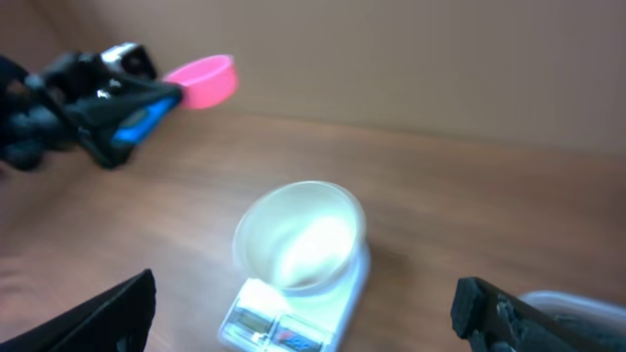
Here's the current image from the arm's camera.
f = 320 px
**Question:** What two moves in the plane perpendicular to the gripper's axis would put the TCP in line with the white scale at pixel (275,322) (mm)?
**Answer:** 49 millimeters to the left / 290 millimeters down

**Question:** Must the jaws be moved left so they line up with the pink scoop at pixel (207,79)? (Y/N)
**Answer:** Y

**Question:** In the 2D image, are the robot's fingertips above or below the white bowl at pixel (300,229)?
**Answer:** below

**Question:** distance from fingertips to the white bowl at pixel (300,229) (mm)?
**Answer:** ~409 millimeters

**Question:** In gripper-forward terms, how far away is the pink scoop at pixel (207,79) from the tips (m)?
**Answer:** ~0.241 meters

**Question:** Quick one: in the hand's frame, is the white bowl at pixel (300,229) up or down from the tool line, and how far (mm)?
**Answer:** 214 millimeters down

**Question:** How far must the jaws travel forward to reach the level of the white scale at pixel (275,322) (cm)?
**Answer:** ~23.7 centimeters

